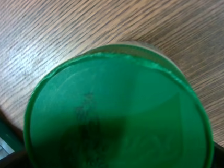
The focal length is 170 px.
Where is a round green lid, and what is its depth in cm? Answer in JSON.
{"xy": [116, 111], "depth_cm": 6.5}
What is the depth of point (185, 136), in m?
0.07
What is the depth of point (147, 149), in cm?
6.7
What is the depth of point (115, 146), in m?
0.07
